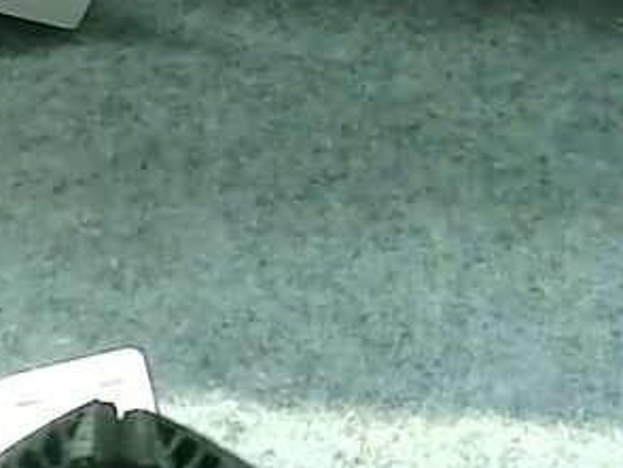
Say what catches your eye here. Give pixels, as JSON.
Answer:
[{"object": "white socket block", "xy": [49, 399]}]

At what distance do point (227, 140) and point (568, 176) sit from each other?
11.3cm

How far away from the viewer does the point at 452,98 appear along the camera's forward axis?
1.114 ft

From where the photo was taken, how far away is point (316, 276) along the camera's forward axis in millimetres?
291

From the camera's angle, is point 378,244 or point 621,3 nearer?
point 378,244

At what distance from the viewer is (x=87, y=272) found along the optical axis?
27.9 cm

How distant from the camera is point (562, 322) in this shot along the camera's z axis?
0.974ft

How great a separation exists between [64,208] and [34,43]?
0.231 feet

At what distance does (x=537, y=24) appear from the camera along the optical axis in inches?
14.37

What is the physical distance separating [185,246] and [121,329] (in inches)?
1.34

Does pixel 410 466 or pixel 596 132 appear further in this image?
pixel 596 132

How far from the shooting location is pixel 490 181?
32.2cm

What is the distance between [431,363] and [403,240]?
0.138 feet

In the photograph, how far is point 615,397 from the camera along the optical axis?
0.938 ft

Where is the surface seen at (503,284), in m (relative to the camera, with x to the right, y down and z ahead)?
(0.058, 0.016, 0.301)

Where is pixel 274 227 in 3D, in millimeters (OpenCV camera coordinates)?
(-12, -2, 299)

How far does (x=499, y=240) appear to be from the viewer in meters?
0.310

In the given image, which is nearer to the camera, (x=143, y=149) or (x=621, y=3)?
(x=143, y=149)
